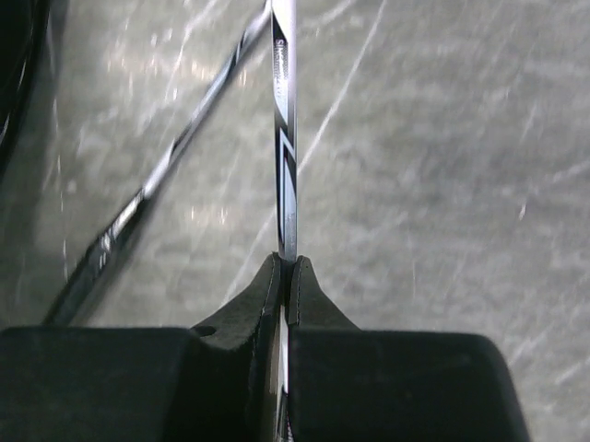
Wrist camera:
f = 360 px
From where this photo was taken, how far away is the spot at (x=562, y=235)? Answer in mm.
263 mm
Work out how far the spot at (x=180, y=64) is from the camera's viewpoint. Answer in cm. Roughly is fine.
24 cm
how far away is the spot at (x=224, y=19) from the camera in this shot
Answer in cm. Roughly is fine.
23 cm
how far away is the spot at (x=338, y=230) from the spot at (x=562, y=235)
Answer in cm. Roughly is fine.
16 cm
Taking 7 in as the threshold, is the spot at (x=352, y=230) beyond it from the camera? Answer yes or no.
Yes
